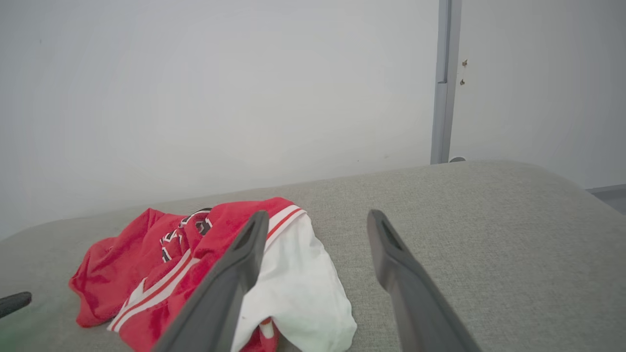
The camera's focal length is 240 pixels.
Looking through the camera, the plain pale wall at pixel (219, 97) is about 0.510 metres away.
Looking through the camera, the spot at pixel (338, 312) is about 0.183 metres away.
Looking through the camera, the spot at pixel (354, 188) is about 0.366 metres away.
Looking through the camera, the spot at pixel (311, 212) is about 0.327 metres away.
Looking through the camera, the spot at pixel (276, 200) is about 0.258 metres away.
Looking through the camera, the spot at pixel (536, 247) is about 0.225 metres away.
In the comparison between the spot at pixel (159, 292) and the spot at pixel (135, 119), the closer to the camera is the spot at pixel (159, 292).
As the crow flies, the spot at pixel (159, 292) to the plain pale wall at pixel (219, 97) is 0.415 metres.
